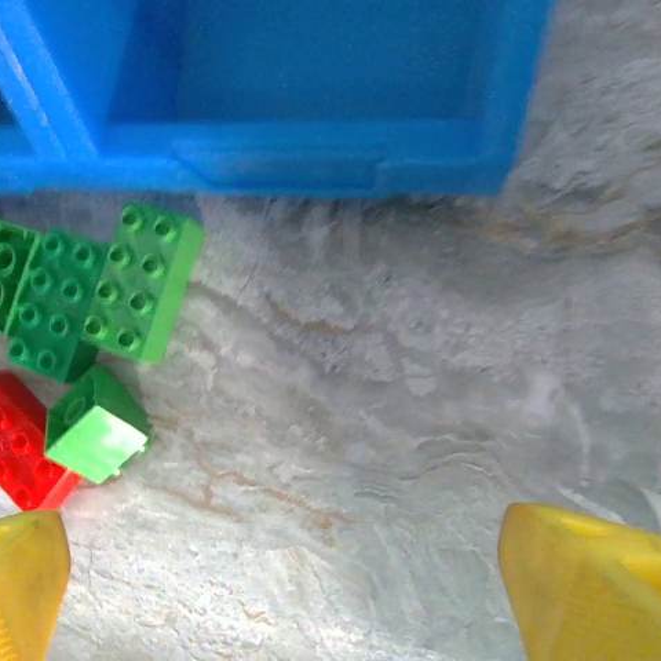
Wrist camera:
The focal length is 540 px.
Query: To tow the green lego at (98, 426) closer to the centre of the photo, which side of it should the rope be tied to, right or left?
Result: right
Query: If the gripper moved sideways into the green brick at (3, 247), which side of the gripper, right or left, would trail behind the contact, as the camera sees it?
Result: right
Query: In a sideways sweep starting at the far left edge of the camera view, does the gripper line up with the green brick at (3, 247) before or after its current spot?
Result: before
